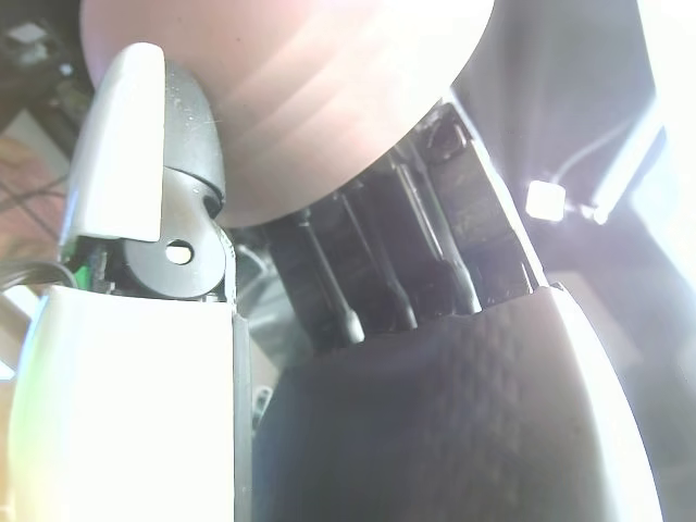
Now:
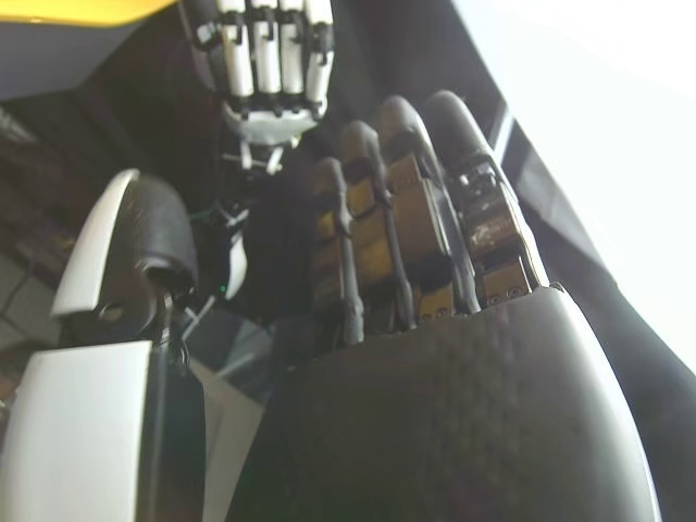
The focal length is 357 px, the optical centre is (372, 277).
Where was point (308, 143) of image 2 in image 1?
hidden
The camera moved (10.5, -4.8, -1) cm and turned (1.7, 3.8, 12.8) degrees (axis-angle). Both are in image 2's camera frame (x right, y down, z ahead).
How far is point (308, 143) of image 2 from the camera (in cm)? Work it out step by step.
Same point in image 1: hidden, so can't triangulate
Estimated depth: about 86.9 cm
